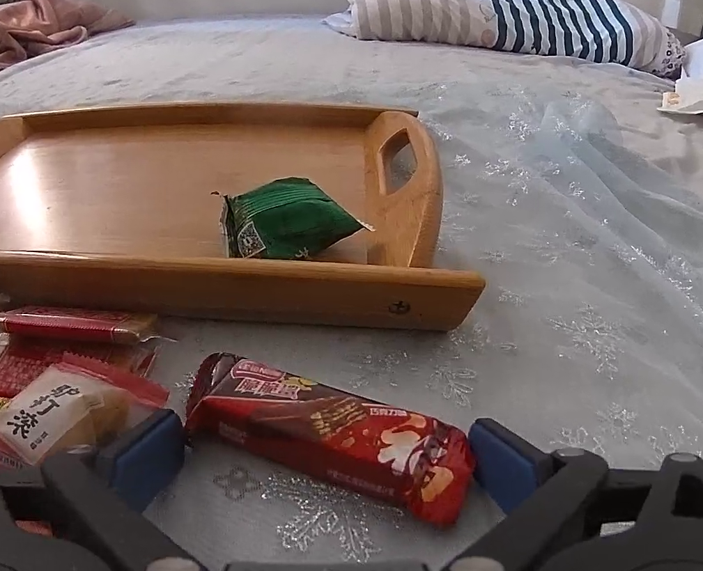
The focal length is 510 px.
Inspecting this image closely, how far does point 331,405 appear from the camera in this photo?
13.3cm

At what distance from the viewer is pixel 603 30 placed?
1081 mm

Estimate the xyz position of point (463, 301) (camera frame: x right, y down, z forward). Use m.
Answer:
(0.042, 0.006, 0.194)

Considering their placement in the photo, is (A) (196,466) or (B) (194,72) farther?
(B) (194,72)

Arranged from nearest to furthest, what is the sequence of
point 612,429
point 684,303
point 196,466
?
point 196,466 → point 612,429 → point 684,303

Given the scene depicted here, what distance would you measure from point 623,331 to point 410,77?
573mm

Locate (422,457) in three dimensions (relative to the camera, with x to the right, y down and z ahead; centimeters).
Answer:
(1.7, 4.1, 12.1)

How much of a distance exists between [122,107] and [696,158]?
0.581 m

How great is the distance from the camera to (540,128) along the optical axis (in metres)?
0.381

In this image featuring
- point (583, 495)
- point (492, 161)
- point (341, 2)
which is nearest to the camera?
point (583, 495)

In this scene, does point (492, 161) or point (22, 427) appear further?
point (492, 161)

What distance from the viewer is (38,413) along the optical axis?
0.117 meters

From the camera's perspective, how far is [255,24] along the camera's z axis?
120.6cm

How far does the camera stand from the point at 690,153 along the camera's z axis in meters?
0.486

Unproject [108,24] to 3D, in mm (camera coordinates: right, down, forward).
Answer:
(-710, -781, 1284)

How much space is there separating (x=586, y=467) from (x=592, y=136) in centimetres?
32.8

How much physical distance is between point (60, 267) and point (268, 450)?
4.81 inches

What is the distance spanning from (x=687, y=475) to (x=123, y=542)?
0.092 m

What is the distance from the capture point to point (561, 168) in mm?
337

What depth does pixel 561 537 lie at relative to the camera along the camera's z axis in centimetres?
6.6

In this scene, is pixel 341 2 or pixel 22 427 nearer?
pixel 22 427

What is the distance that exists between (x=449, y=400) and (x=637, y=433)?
7.0 cm

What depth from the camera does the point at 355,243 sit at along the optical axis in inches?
9.61
